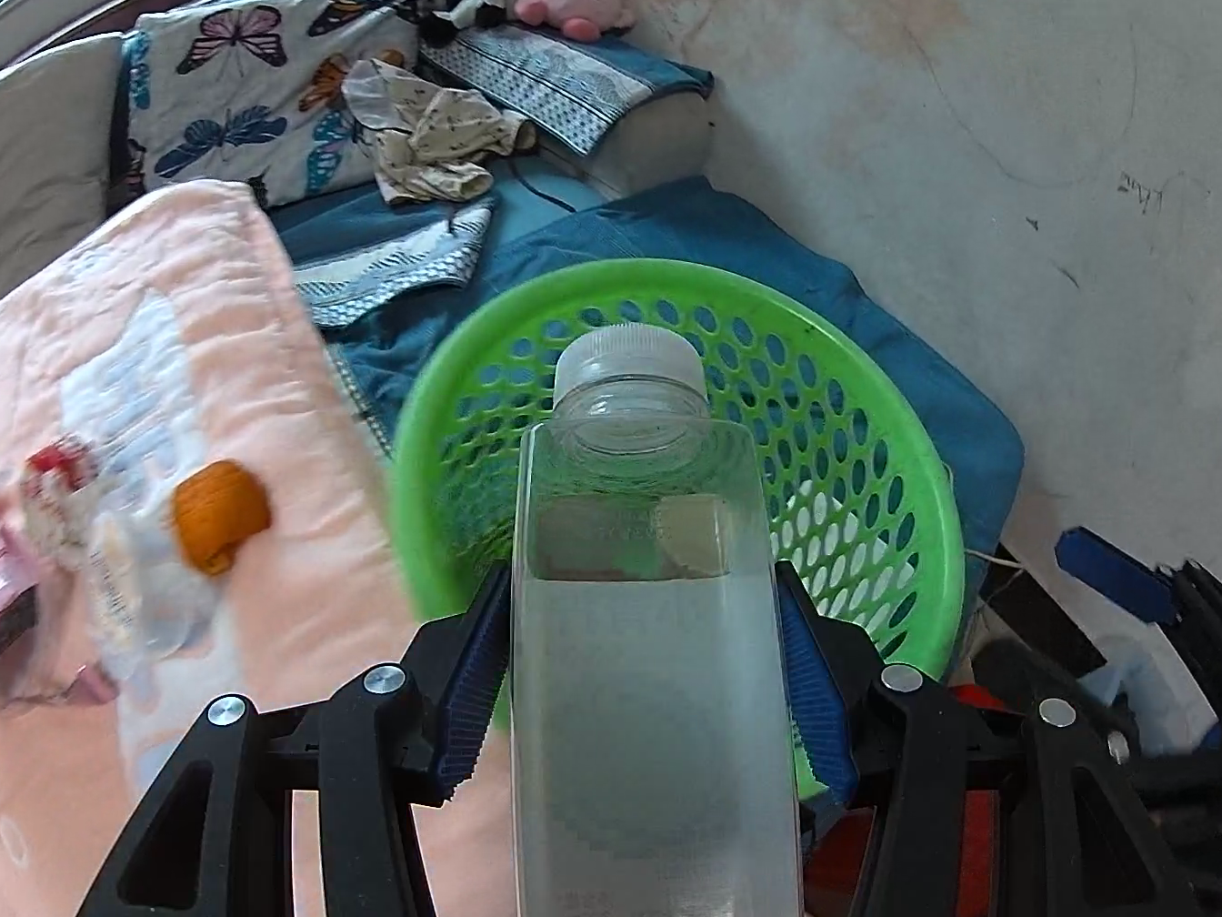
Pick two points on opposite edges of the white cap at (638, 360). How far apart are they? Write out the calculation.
Actual size ~ 3.5 cm
Endpoints: (555, 365), (699, 357)
Apparent size = sqrt((699 - 555)**2 + (365 - 357)**2) = 144 px
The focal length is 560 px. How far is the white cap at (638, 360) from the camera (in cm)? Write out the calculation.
Depth = focal length * actual size / apparent size = 560 * 3.5 / 144 = 13.6 cm
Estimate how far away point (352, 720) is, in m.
0.065
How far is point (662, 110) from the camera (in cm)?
79.2
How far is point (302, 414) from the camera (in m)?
0.227
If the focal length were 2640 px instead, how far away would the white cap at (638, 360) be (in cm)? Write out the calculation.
Depth = focal length * actual size / apparent size = 2640 * 3.5 / 144 = 64.2 cm
